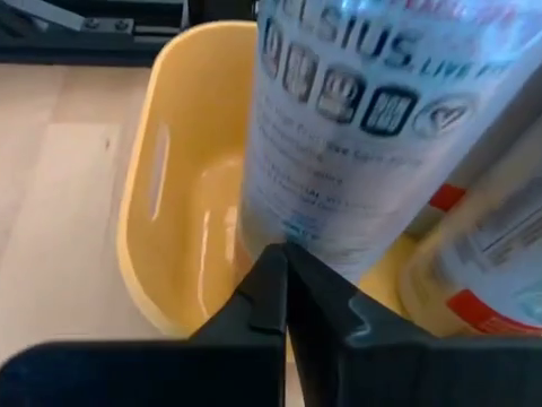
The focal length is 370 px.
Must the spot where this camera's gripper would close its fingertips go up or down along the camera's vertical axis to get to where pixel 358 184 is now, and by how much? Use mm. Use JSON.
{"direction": "up", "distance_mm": 22}

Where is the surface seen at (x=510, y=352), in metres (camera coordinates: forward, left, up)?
(0.037, -0.023, -0.015)

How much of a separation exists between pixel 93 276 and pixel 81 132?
4.12 inches

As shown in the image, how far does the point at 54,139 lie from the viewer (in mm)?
229

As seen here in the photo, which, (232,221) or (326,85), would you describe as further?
(232,221)

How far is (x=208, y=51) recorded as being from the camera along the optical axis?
17.2cm

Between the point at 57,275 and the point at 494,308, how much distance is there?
19.6cm

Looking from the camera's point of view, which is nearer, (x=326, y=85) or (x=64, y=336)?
(x=326, y=85)

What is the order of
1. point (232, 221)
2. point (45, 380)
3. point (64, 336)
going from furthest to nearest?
point (232, 221) > point (64, 336) > point (45, 380)

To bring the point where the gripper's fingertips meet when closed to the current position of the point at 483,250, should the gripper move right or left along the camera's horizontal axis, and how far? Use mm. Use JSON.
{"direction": "right", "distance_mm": 71}

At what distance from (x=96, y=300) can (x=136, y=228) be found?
0.08 meters

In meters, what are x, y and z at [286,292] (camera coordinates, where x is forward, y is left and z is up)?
(0.076, -0.003, -0.018)

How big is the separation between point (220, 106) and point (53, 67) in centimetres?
16.2

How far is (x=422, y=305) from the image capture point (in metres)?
0.17

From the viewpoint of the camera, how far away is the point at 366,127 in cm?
7.5

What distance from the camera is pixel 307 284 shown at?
0.266 ft

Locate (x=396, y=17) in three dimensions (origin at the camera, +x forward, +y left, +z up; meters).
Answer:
(0.060, -0.020, 0.030)

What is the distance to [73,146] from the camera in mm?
228

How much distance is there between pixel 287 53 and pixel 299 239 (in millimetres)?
53

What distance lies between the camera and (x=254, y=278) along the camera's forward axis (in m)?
0.08

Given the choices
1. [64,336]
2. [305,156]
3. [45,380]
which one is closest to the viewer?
[45,380]

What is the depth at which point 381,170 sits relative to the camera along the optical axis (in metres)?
0.08

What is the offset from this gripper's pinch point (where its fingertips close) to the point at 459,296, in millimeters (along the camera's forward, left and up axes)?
(40, -70, -19)

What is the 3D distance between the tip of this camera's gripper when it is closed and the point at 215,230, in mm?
96

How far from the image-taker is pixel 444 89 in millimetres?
67

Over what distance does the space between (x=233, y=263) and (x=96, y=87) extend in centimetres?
17.5

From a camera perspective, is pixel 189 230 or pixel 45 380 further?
pixel 189 230
